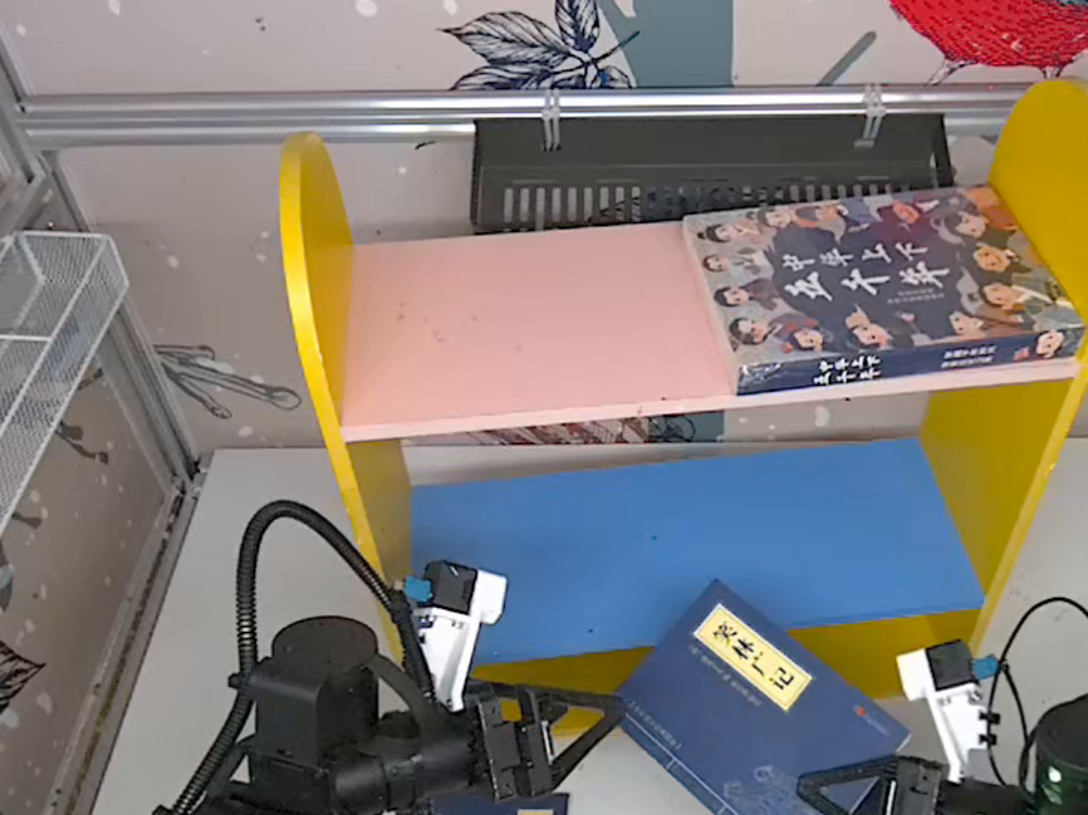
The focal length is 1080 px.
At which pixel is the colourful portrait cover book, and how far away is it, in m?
(903, 285), 0.734 m
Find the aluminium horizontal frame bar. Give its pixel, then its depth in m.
(737, 115), 0.958 m
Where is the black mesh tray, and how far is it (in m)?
(598, 173), 0.962 m
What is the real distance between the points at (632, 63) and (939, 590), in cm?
53.0
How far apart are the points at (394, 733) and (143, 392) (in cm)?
70.3
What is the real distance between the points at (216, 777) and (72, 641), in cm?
63.1
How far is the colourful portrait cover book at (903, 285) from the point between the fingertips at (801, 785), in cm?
34.9
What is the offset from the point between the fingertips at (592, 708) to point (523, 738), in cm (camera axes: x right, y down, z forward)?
-3.6, 0.4, -9.3
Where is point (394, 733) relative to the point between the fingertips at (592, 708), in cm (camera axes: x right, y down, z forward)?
-11.4, 0.2, -8.9
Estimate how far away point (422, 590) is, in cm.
67.7
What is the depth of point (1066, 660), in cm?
106.6
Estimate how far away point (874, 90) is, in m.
0.922
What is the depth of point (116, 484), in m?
1.151
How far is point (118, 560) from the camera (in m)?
1.179
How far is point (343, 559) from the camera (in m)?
0.663
